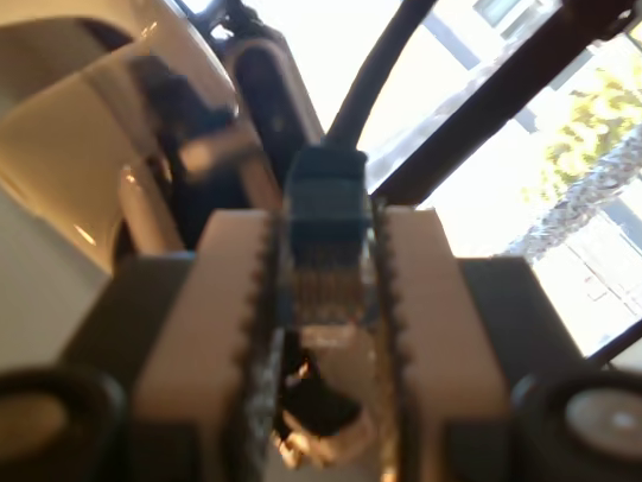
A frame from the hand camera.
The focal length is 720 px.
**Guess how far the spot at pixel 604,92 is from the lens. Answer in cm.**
Around 312.3cm.

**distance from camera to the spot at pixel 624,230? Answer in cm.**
Around 308.1cm.

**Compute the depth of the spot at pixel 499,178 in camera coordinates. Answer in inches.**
Around 130.3in.

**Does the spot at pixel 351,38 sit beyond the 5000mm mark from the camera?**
Nope.

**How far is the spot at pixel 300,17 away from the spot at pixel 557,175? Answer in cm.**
Around 142.7cm.

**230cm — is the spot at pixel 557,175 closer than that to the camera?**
Nope.

